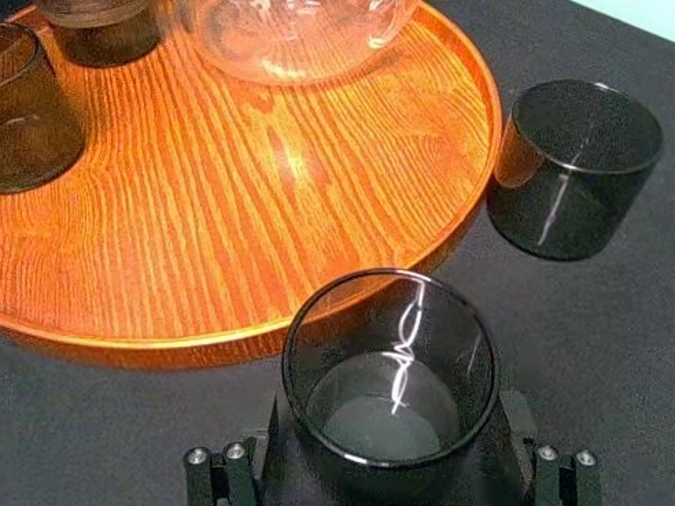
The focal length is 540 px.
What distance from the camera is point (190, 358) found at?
0.712 ft

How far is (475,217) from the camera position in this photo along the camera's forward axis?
0.873 ft

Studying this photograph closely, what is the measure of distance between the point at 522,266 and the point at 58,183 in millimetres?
241

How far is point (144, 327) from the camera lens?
23.3cm

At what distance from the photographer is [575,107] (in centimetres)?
25.6

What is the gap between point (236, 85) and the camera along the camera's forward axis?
34.0 cm

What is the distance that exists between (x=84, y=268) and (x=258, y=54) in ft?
0.495

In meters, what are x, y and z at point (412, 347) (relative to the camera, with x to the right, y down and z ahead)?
(0.030, 0.037, 0.212)

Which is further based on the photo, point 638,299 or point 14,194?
point 14,194

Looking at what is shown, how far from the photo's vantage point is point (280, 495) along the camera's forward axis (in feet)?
0.631

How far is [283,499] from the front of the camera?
0.629 feet

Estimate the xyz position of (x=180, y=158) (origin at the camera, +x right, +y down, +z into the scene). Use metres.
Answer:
(-0.086, -0.052, 0.299)

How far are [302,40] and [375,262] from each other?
0.140m

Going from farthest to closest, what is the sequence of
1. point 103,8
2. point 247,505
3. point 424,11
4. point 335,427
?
point 424,11 → point 103,8 → point 335,427 → point 247,505

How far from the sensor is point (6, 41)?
285 millimetres

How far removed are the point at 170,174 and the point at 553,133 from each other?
0.201 m

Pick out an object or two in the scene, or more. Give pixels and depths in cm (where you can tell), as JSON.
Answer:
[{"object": "tray", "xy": [243, 183], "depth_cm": 28.6}, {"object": "smoky glass", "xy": [390, 373]}]
